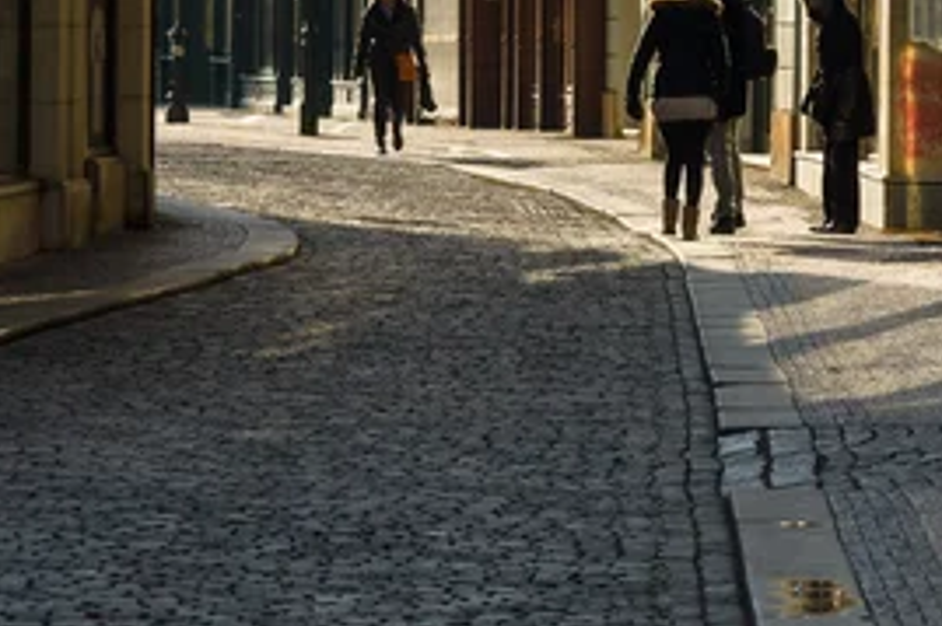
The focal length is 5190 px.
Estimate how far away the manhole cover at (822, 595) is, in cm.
1163.3
